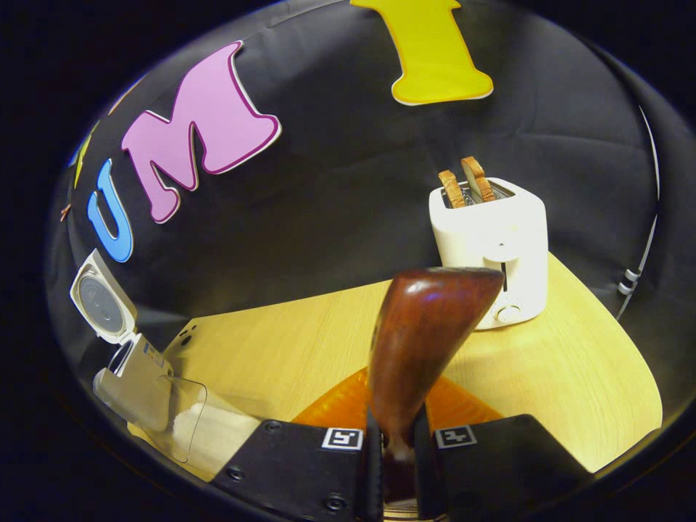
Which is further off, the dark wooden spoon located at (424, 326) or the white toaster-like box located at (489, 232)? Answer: The white toaster-like box
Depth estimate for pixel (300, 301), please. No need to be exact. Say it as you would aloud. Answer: Fifty-two centimetres
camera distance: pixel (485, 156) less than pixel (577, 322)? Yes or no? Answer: No
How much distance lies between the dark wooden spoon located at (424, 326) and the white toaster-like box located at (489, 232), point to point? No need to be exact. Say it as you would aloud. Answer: Sixteen centimetres
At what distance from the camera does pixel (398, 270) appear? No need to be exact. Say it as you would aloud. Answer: Forty-four centimetres
